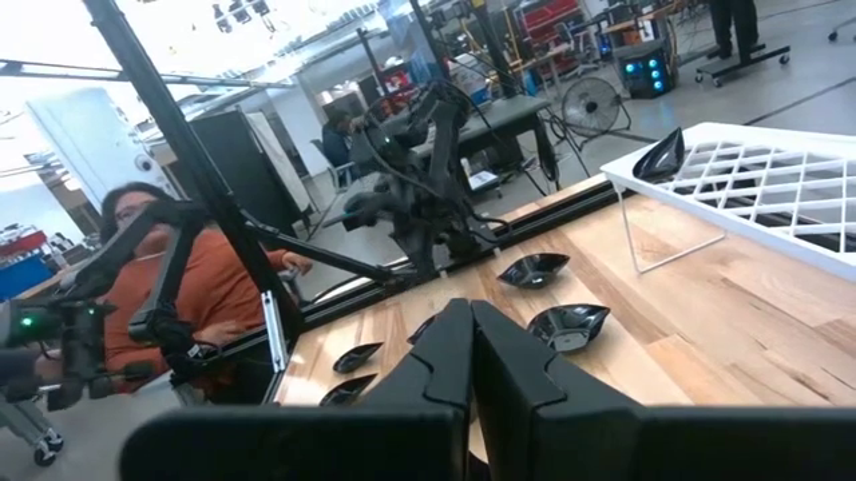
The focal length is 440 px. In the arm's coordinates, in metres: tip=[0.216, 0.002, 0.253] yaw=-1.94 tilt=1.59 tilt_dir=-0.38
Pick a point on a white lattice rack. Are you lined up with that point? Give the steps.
White lattice rack: at (763, 174)
Going straight down, the gripper lands: below the image
Error right in the image ≈ 0.255 m
Error up in the image ≈ 0.282 m
Image right, in the arm's axes = (cos(yaw), sin(yaw)) = (cos(-1.94), sin(-1.94)) = (-0.361, -0.933)
Image up, in the arm's axes = (-sin(yaw), cos(yaw)) = (0.933, -0.361)
Move = error right * image right + error up * image up = 0.255 * (-0.361, -0.933) + 0.282 * (0.933, -0.361) = (0.171, -0.340) m
Goal = tip + move = (0.216, 0.002) + (0.171, -0.340) = (0.387, -0.338) m
Length of the move = sqrt(0.171^2 + (-0.340)^2) = 0.381 m
Lined up (within 0.02 m)? 0.381 >= 0.02, so no
